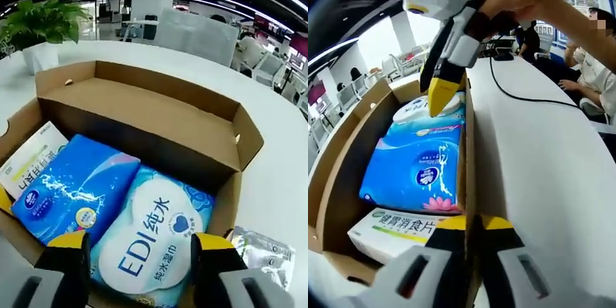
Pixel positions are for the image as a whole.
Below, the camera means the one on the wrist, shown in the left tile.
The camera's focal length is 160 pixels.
**the depth at the blue tissue pack at (75, 185)? Round it.**
I'd estimate 15 cm.

**Find out if the point at (213, 127) is farther than 9.3 cm from the camera
(yes/no)**
yes

**Can you estimate how far the blue tissue pack at (75, 185) is from the point at (75, 85)? Round it.**
Approximately 20 cm.

**Work out how far the point at (25, 271) is from the camera's viewpoint. Round it.**
Close to 4 cm.

**How far away does the point at (143, 192) sit from the point where this was shot? Round it.**
15 cm, roughly.

**Depth-wise, which is further back, the point at (144, 101) or the point at (152, 161)?**
The point at (144, 101) sits farther back.

